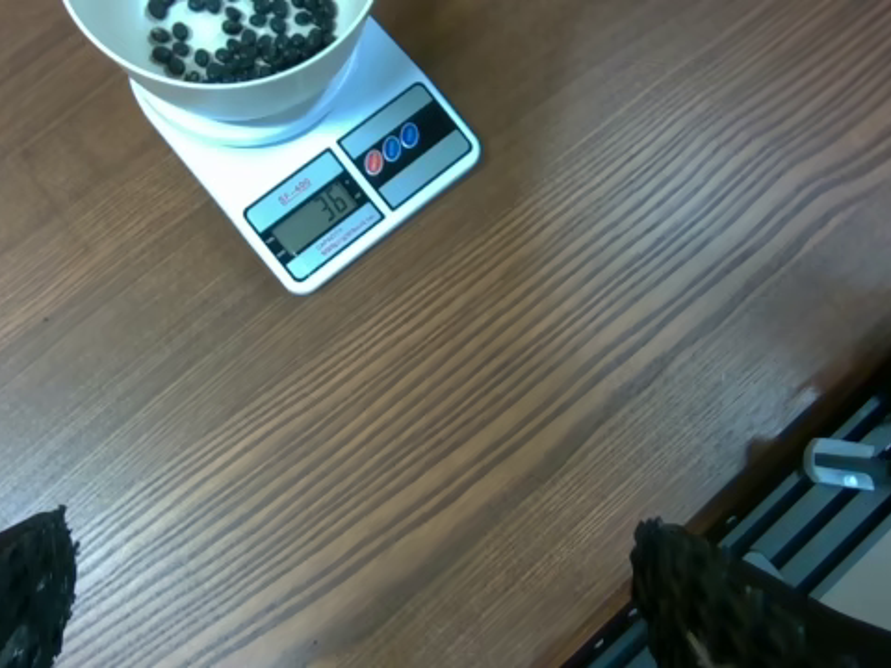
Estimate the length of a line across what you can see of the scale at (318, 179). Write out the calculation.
Actual size ≈ 15.0 cm
Edge pixels: (213, 196), (398, 47)
Size in pixels = sqrt((398 - 213)^2 + (196 - 47)^2) = 238 px
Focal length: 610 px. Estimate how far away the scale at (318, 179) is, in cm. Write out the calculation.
Depth = focal length * actual size / size in pixels = 610 * 15.0 / 238 = 38.4 cm
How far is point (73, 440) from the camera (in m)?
0.355
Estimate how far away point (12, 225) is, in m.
0.375
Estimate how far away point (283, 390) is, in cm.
36.3
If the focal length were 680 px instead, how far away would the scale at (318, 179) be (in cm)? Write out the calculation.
Depth = focal length * actual size / size in pixels = 680 * 15.0 / 238 = 42.9 cm
